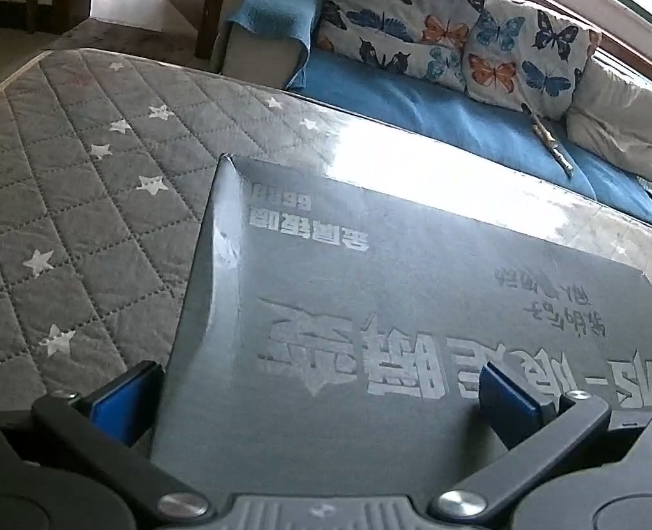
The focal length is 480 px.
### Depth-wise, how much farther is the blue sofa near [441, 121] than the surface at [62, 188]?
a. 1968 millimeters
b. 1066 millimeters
b

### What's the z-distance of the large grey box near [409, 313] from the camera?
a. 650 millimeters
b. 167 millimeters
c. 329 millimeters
b

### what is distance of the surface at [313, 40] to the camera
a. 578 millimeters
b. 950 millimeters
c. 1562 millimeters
c

